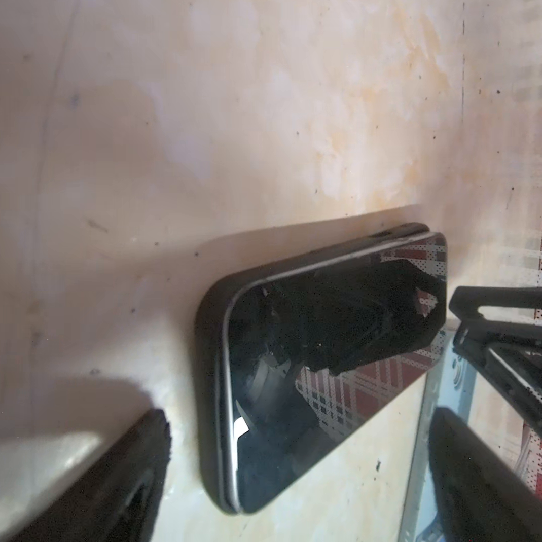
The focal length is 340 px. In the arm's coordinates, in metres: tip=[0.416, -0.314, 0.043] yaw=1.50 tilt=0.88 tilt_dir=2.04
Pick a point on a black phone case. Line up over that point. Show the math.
Black phone case: pixel (210, 345)
Going straight down, the gripper lands at: (256, 409)
Error right in the picture ≈ -0.014 m
Error up in the picture ≈ 0.021 m
Picture right, in the arm's axes = (cos(yaw), sin(yaw)) = (cos(1.50), sin(1.50)) = (0.071, 0.997)
Picture up, in the arm's axes = (-sin(yaw), cos(yaw)) = (-0.997, 0.071)
Move = error right · picture right + error up · picture up = -0.014 · (0.071, 0.997) + 0.021 · (-0.997, 0.071) = (-0.022, -0.012) m
Target = tip + move = (0.416, -0.314) + (-0.022, -0.012) = (0.394, -0.326) m
Distance to move = √((-0.022)² + (-0.012)²) = 0.025 m
Lined up already (within 0.02 m)? 0.025 ≥ 0.02, so no
